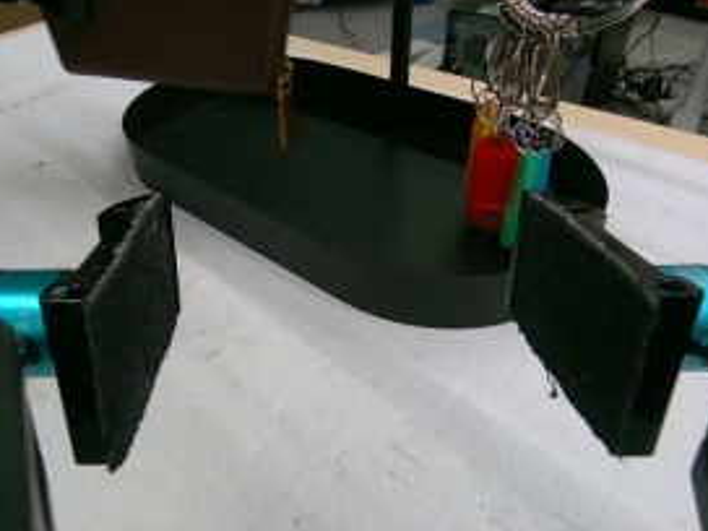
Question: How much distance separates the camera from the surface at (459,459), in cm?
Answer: 19.9 centimetres.

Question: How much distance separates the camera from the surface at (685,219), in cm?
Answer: 30.3 centimetres.

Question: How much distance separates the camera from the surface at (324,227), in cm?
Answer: 29.9 centimetres.

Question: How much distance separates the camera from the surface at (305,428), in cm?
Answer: 20.7 centimetres.

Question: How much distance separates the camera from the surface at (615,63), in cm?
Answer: 170.9 centimetres.

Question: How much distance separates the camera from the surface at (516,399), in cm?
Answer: 21.8 centimetres.

